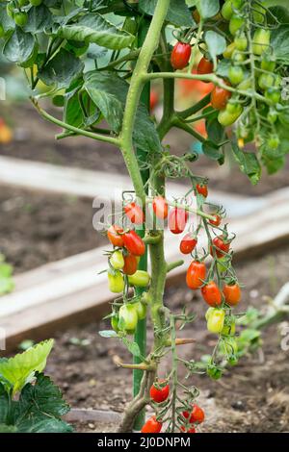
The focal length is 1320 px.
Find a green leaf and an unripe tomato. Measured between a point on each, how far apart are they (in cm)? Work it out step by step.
Green leaf: pixel (116, 106), depth ~ 179.5 cm
Unripe tomato: pixel (128, 317), depth ~ 180.1 cm
Gap in the image plane ~ 28.9 cm
Depth gap = 180.1 - 179.5 = 0.6 cm
Straight-line distance = sqrt(gap in the image plane**2 + depth gap**2) = sqrt(28.9**2 + 0.6**2) = 28.9 cm
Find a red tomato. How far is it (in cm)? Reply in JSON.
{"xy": [196, 274], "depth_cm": 181.2}
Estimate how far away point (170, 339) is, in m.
1.89
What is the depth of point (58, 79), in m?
1.86
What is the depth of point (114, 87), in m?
1.82
